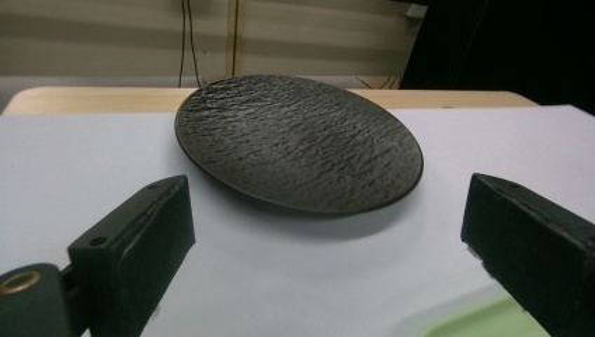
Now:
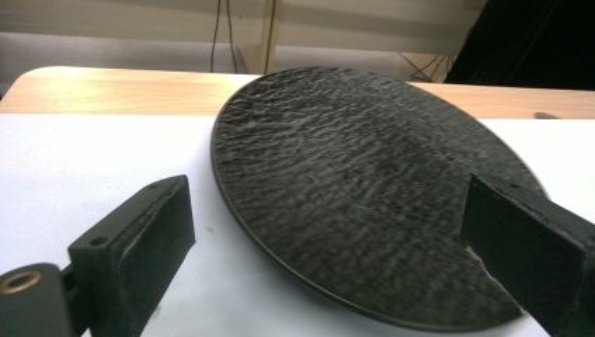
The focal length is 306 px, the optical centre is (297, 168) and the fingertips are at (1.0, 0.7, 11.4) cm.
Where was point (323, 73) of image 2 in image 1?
[262, 79]
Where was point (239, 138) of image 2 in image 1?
[196, 120]
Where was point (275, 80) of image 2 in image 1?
[224, 85]
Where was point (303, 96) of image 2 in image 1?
[247, 95]
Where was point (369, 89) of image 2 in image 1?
[299, 89]
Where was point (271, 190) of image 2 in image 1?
[220, 150]
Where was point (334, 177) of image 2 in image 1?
[268, 145]
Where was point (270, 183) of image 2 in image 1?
[219, 147]
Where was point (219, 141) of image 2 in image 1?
[181, 121]
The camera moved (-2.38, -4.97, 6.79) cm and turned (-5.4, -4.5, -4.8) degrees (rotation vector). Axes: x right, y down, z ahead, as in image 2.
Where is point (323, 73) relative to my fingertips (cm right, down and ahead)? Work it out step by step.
Same point in image 1: (262, 79)
Lens distortion: small
Corrected for the turn = (262, 79) rotated by (5.4, 4.5, 4.8) degrees = (294, 46)
Shift in x = 294 − 323 = -29 px
Pixels from centre = 294 − 297 = -3 px
Depth = (focal length × move right − pixels from centre × move ahead) ÷ shift = (306 × (-2.38) − (-3) × 6.79) ÷ (-29) = (-728.28 − (-20.37)) ÷ (-29) = -707.91 ÷ (-29) = 24.4 cm
Right of the camera = (x − centre x) × depth ÷ focal length = (323 − 297) × 24.4 ÷ 306 = 2.1 cm
Down from the camera = (y − centre y) × depth ÷ focal length = (73 − 168) × 24.4 ÷ 306 = -7.6 cm
From the fingertips = (right, down, depth) − fingertips = (2.1, -7.6, 24.4) − (1.0, 0.7, 11.4) = (1.1, -8.3, 13.0) cm
Between the fingers? no
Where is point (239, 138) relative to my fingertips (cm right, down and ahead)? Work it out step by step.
Same point in image 1: (196, 120)
Lens distortion: small
Corrected for the turn = (196, 120) rotated by (5.4, 4.5, 4.8) degrees = (226, 84)
Shift in y = 84 − 138 = -54 px
Pixels from centre = 84 − 168 = -84 px
Depth = (focal length × move down − pixels from centre × move ahead) ÷ shift = (306 × (-4.97) − (-84) × 6.79) ÷ (-54) = (-1520.82 − (-570.36)) ÷ (-54) = -950.46 ÷ (-54) = 17.6 cm
Right of the camera = (x − centre x) × depth ÷ focal length = (239 − 297) × 17.6 ÷ 306 = -3.3 cm
Down from the camera = (y − centre y) × depth ÷ focal length = (138 − 168) × 17.6 ÷ 306 = -1.7 cm
From the fingertips = (right, down, depth) − fingertips = (-3.3, -1.7, 17.6) − (1.0, 0.7, 11.4) = (-4.3, -2.4, 6.2) cm
Between the fingers? no
